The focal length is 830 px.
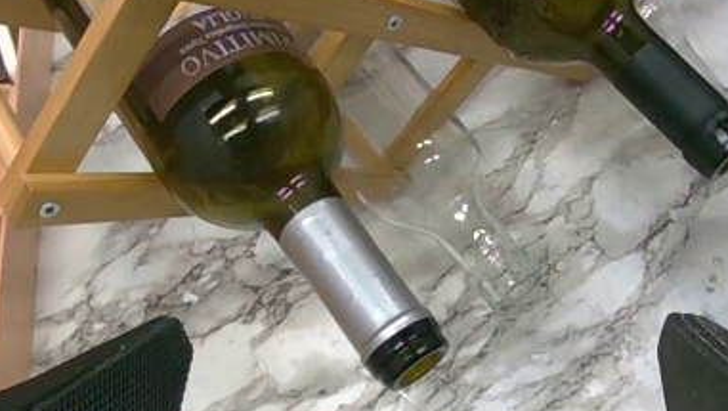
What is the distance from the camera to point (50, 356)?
450 millimetres

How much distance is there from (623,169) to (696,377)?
38.2 centimetres

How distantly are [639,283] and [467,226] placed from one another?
0.337 feet

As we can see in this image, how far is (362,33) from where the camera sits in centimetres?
33.8

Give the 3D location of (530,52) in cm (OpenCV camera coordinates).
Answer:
(7.2, -6.5, 35.1)

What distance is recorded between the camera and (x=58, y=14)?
36.2 centimetres

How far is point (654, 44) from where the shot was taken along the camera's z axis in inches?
12.74

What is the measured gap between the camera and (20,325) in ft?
1.45

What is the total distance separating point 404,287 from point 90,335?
0.23 metres

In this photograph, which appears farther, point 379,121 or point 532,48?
point 379,121

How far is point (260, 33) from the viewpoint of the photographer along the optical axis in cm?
31.0

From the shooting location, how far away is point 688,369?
0.419 feet

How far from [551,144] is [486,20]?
0.525ft

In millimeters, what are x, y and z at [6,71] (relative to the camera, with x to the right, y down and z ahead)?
(-204, -77, 506)

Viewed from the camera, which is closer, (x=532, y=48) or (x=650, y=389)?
(x=532, y=48)

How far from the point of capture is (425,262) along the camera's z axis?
464 millimetres

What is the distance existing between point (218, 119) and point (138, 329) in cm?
17.5

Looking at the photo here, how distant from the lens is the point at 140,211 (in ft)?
1.13

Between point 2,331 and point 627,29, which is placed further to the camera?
point 2,331

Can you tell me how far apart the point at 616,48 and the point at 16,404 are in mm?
281

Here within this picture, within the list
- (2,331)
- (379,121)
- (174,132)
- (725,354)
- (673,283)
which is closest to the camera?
(725,354)

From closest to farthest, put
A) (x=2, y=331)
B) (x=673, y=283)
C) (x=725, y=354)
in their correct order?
(x=725, y=354)
(x=2, y=331)
(x=673, y=283)

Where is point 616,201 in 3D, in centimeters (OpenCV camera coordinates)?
(15.0, -0.2, 47.6)
